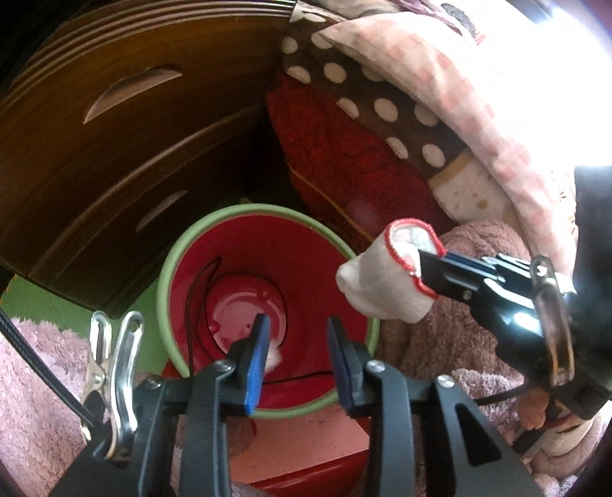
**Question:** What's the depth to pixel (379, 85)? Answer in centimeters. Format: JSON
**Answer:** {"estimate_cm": 19.8}

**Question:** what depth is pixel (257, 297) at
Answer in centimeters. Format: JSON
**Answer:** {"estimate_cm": 46.1}

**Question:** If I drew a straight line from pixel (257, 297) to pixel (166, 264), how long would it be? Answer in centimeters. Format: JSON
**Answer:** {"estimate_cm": 26.6}

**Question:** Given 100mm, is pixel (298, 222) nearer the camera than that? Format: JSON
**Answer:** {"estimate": false}

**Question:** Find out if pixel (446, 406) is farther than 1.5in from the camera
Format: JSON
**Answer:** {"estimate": true}

